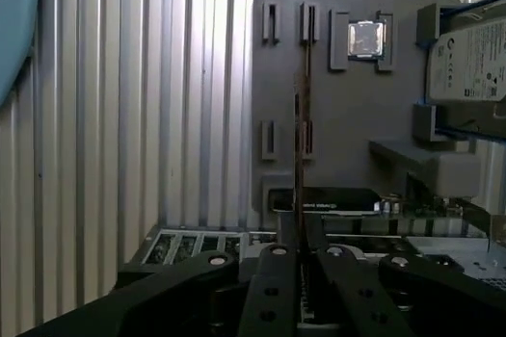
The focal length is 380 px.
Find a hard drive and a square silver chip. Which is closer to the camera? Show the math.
Hard drive: at (502, 65), depth: about 26.3 cm
Square silver chip: at (367, 34), depth: about 35.3 cm
Comparison: 26.3 < 35.3
Closer to the camera: hard drive
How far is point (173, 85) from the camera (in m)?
0.365
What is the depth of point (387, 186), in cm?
37.8
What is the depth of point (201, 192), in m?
0.376
